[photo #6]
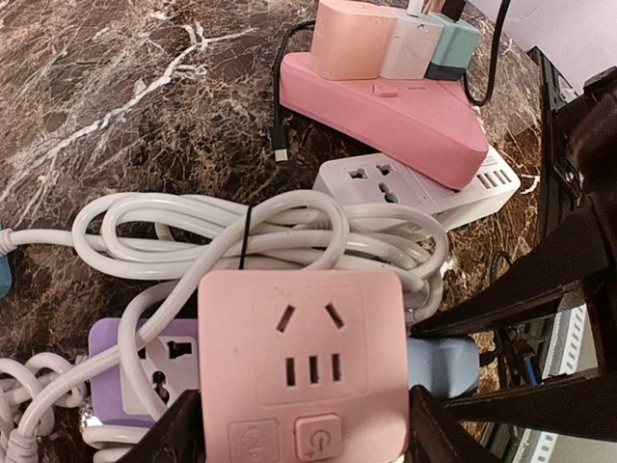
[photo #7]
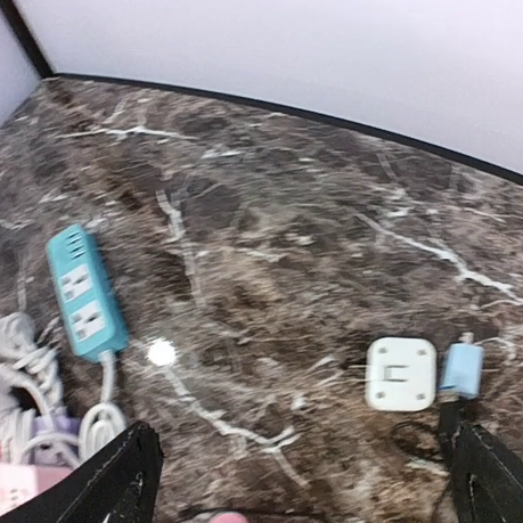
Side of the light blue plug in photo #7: left.
